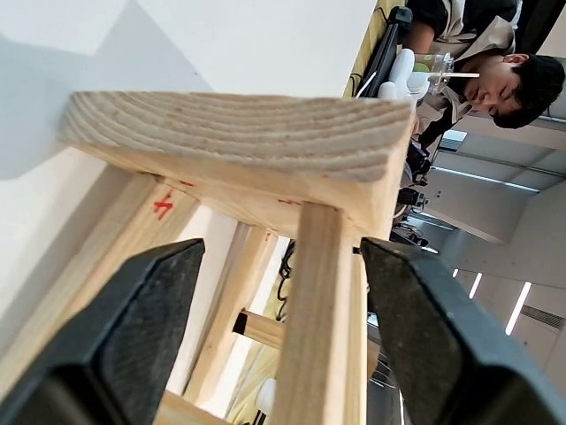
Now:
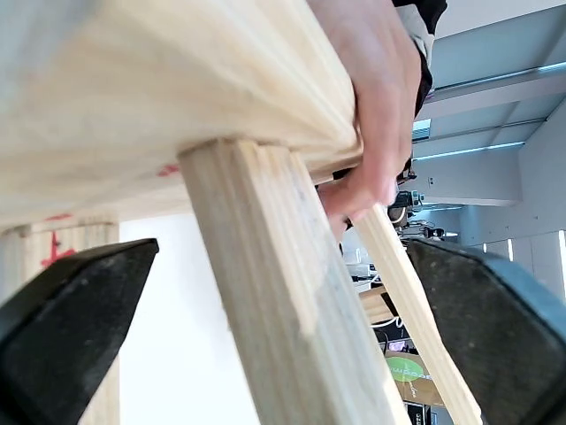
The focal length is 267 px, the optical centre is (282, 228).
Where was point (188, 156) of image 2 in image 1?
moved
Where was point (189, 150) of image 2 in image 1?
moved
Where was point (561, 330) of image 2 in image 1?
on the gripper
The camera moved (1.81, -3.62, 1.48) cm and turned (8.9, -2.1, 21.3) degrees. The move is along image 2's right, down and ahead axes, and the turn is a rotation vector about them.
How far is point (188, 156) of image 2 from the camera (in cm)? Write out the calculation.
Same point in image 1: it moved, so can't triangulate
Estimated depth ≈ 6.4 cm
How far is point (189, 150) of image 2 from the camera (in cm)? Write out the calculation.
Same point in image 1: it moved, so can't triangulate
Estimated depth ≈ 6.4 cm
